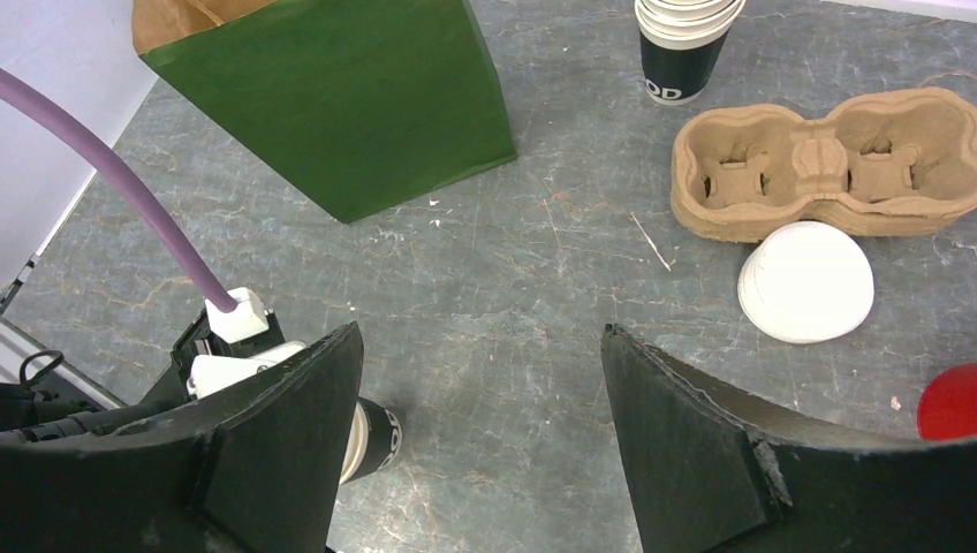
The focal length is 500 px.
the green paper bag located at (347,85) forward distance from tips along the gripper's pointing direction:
10.7 inches
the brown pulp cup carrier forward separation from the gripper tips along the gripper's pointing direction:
9.7 inches
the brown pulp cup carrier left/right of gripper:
right
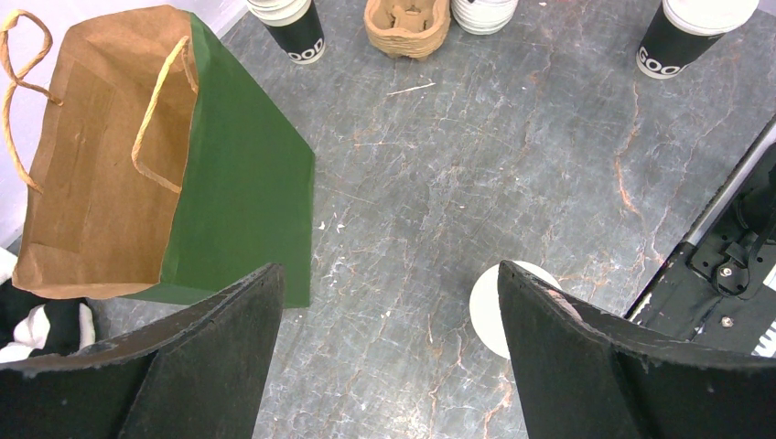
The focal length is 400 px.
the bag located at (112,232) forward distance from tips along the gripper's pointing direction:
5.1 inches
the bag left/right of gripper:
left
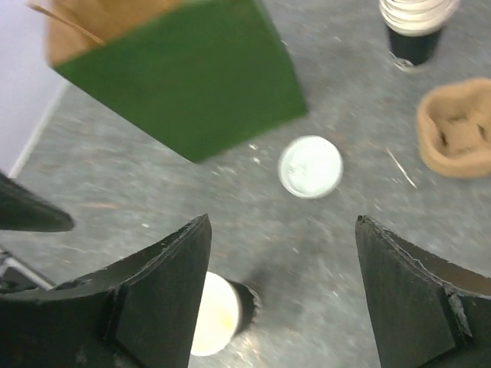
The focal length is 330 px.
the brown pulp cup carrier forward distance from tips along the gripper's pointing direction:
9.3 inches
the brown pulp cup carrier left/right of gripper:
right
